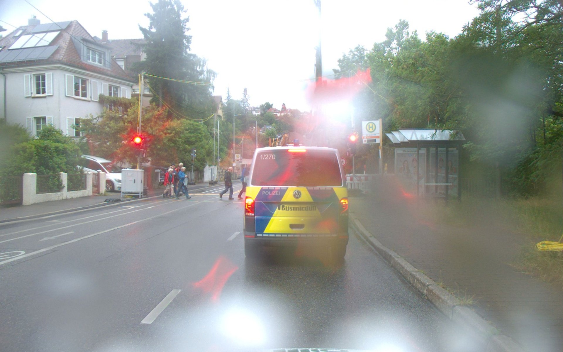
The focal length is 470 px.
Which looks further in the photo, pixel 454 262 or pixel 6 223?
pixel 6 223

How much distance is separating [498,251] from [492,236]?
1993 mm

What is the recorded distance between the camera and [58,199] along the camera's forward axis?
65.5ft

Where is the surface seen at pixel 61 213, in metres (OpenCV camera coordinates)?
(-7.53, 1.31, 15.90)

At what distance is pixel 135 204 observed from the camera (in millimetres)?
20793

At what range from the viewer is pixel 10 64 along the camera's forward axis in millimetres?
35915

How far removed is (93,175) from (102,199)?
167cm

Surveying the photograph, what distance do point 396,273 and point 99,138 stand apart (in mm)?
26032

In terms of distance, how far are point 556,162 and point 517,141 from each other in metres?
4.06

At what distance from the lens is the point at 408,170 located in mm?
19966

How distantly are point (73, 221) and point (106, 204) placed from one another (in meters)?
6.31

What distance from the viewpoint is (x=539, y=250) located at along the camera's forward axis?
6473mm

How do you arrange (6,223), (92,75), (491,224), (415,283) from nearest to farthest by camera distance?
(415,283), (491,224), (6,223), (92,75)

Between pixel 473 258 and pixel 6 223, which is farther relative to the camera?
pixel 6 223

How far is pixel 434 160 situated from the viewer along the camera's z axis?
65.0 ft

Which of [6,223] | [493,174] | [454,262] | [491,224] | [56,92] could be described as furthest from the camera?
[56,92]

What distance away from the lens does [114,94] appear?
4050cm

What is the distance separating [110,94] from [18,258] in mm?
37626

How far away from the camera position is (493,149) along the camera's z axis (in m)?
18.9

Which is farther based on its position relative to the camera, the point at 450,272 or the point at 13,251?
the point at 13,251

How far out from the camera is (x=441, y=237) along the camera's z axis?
1027 centimetres

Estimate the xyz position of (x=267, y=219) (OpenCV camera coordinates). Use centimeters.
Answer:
(-31, 73, 790)

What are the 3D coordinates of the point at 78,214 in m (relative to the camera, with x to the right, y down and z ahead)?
(-7.03, 1.34, 16.05)
